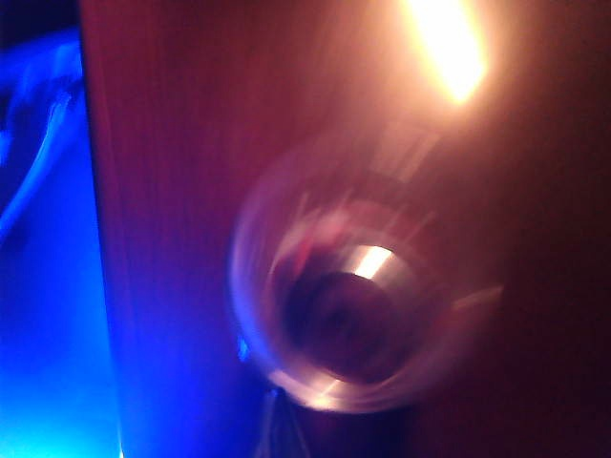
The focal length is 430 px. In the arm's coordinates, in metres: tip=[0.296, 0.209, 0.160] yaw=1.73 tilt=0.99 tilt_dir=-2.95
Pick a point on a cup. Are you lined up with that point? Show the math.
Cup: at (347, 315)
Where the gripper would land if lowered straight down: (305, 414)
Gap right in the image: about 0.019 m
Gap up in the image: about 0.045 m
Image right, in the arm's axes = (cos(yaw), sin(yaw)) = (cos(1.73), sin(1.73)) = (-0.159, 0.987)
Image up, in the arm's axes = (-sin(yaw), cos(yaw)) = (-0.987, -0.159)
Move = gap right * image right + gap up * image up = 0.019 * (-0.159, 0.987) + 0.045 * (-0.987, -0.159) = (-0.047, 0.012) m
Goal = tip + move = (0.296, 0.209) + (-0.047, 0.012) = (0.249, 0.221) m
Length of the move = sqrt((-0.047)^2 + 0.012^2) = 0.049 m
Lined up (within 0.02 m)? 0.049 >= 0.02, so no
